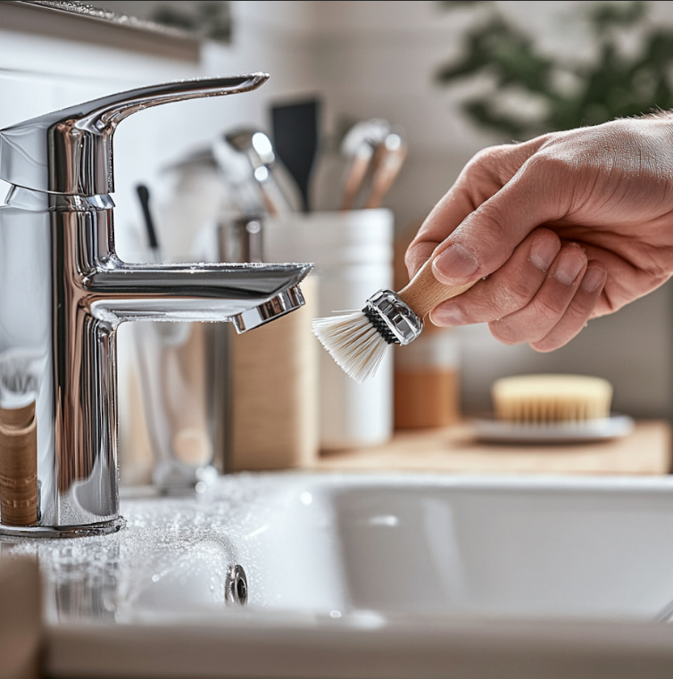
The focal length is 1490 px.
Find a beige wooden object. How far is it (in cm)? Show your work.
Pixel: (276, 393)
Edges: (263, 469), (304, 280)
Apparent size = sqrt((304 - 263)**2 + (469 - 280)**2) = 193 px
True size ~ 13.6 cm
Distance from the camera = focal length * true size / apparent size = 1490 * 13.6 / 193 = 105.0 cm
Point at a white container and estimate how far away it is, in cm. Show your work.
Pixel: (344, 289)
Edges: (331, 212), (361, 444)
Apparent size = sqrt((361 - 331)**2 + (444 - 212)**2) = 234 px
True size ~ 17.8 cm
Distance from the camera = focal length * true size / apparent size = 1490 * 17.8 / 234 = 113.3 cm
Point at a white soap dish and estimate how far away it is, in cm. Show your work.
Pixel: (552, 431)
Edges: (476, 433), (633, 427)
Apparent size = sqrt((633 - 476)**2 + (433 - 427)**2) = 157 px
True size ~ 12.5 cm
Distance from the camera = focal length * true size / apparent size = 1490 * 12.5 / 157 = 118.6 cm
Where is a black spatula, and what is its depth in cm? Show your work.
Pixel: (297, 140)
Edges: (294, 102), (304, 211)
Apparent size = sqrt((304 - 294)**2 + (211 - 102)**2) = 109 px
True size ~ 8.5 cm
Distance from the camera = focal length * true size / apparent size = 1490 * 8.5 / 109 = 116.2 cm
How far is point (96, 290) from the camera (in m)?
0.780
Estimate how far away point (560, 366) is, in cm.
135.9
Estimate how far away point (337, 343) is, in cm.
79.7
